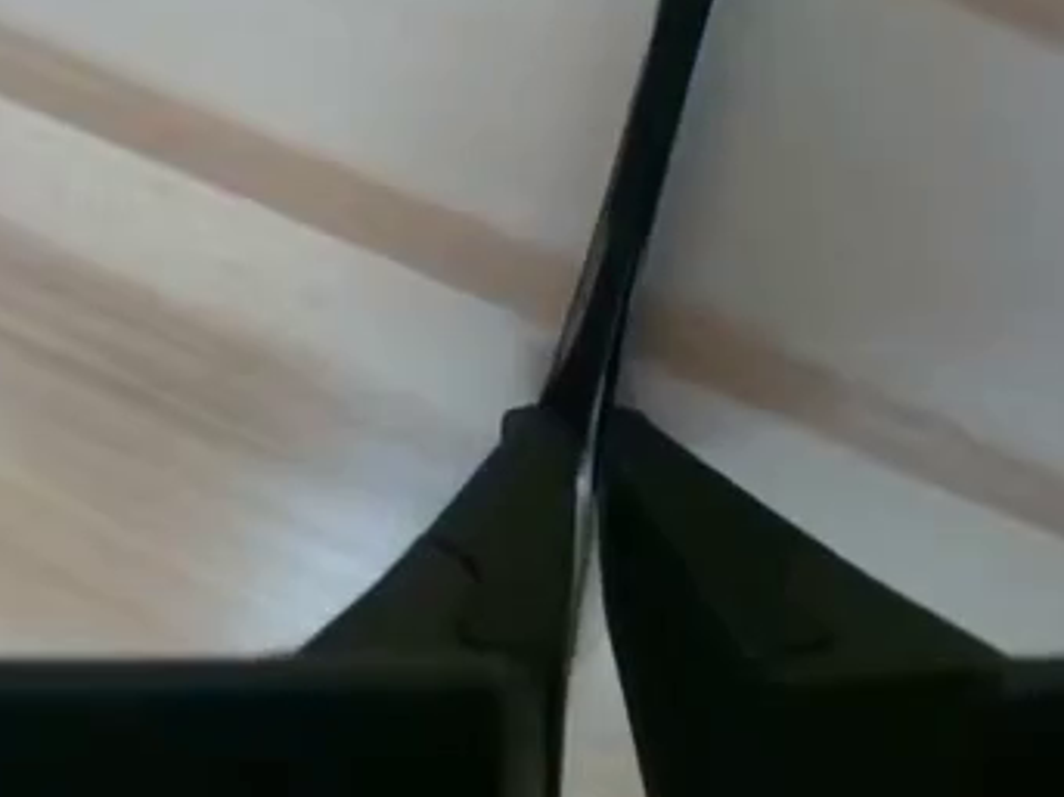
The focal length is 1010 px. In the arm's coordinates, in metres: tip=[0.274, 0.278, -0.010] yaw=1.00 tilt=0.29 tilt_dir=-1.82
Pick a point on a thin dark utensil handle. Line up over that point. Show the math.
Thin dark utensil handle: pixel (674, 60)
Spot straight below the gripper: (588, 447)
Gap right in the picture: about 0.006 m
Gap up in the picture: about 0.044 m
Picture right, in the arm's axes = (cos(yaw), sin(yaw)) = (cos(1.00), sin(1.00)) = (0.540, 0.841)
Picture up, in the arm's axes = (-sin(yaw), cos(yaw)) = (-0.841, 0.540)
Move = gap right * picture right + gap up * picture up = 0.006 * (0.540, 0.841) + 0.044 * (-0.841, 0.540) = (-0.034, 0.029) m
Goal = tip + move = (0.274, 0.278) + (-0.034, 0.029) = (0.240, 0.307) m
Length of the move = sqrt((-0.034)^2 + 0.029^2) = 0.045 m
Lined up to begin with (within 0.02 m)? 0.045 >= 0.02, so no
